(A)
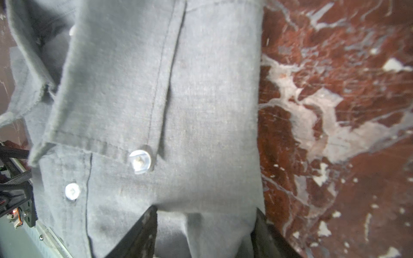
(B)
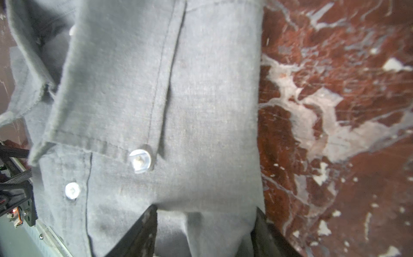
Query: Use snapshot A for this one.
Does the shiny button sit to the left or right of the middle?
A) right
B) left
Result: B
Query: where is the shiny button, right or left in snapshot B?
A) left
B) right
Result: A
